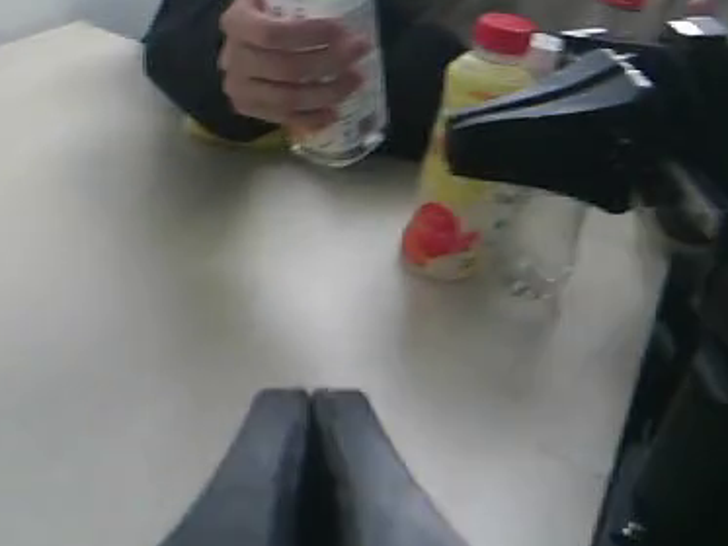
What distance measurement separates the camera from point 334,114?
524 millimetres

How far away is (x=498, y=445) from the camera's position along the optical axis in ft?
1.91

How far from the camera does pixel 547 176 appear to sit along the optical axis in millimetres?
381

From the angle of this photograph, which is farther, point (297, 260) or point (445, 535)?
point (297, 260)

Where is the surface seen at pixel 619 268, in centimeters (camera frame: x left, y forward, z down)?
(-20.6, 79.6, -0.5)

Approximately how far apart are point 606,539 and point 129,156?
0.49m

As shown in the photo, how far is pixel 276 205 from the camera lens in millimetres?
780

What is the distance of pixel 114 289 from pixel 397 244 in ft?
0.76

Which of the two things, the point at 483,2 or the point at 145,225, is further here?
the point at 483,2

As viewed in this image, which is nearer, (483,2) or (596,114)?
(596,114)

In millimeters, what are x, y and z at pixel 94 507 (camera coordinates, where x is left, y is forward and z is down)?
(135, 485, 117)

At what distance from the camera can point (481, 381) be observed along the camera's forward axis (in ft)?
2.07

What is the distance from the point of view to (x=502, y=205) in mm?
678

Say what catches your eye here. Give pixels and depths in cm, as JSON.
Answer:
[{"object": "red cap", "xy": [504, 34], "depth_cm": 64.2}]

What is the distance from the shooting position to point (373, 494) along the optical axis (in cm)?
9.1

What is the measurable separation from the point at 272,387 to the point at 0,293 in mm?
189

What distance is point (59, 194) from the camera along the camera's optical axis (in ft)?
2.40

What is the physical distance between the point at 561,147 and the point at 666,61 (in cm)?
4.9
